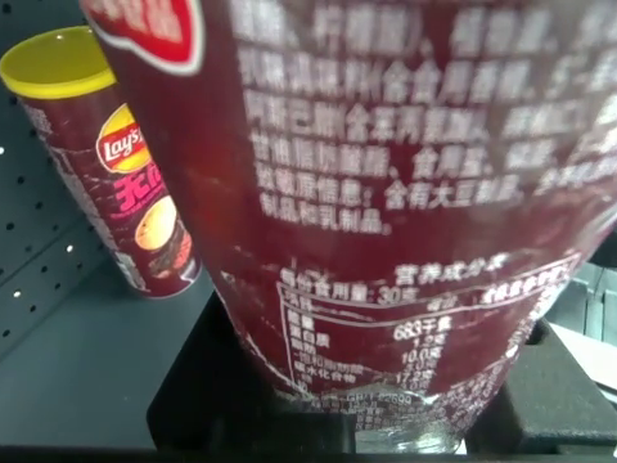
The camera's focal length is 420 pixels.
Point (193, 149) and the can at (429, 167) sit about 24 mm from each other.
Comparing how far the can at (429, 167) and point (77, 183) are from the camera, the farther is point (77, 183).
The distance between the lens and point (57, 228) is 339 mm.
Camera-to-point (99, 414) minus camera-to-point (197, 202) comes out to 244 mm.
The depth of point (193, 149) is 45 mm.
